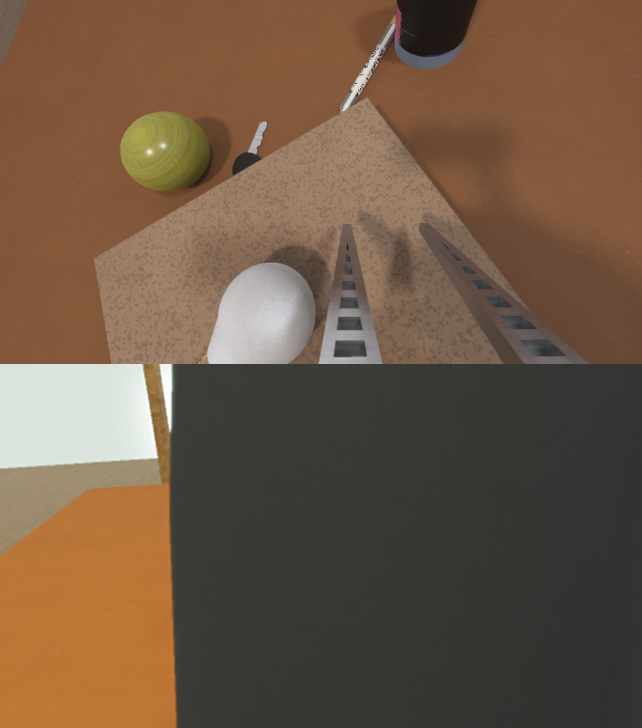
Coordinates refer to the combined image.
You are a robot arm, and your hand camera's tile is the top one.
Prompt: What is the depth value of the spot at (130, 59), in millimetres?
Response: approximately 319 mm

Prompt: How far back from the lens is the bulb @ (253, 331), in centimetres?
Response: approximately 12.6 cm

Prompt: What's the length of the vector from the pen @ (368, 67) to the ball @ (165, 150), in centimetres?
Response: approximately 17.5 cm

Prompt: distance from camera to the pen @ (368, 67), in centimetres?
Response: approximately 24.3 cm

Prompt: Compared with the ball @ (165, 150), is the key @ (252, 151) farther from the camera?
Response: yes

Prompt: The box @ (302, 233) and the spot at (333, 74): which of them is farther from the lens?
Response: the spot at (333, 74)

